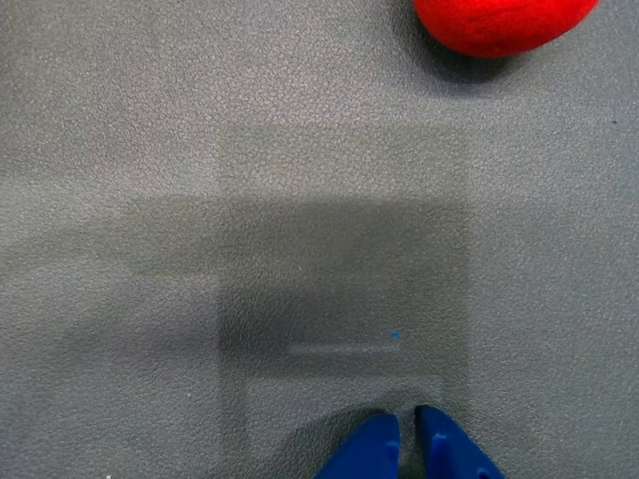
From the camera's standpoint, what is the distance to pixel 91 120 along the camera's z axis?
75 mm

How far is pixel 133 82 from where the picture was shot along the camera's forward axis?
0.075 m
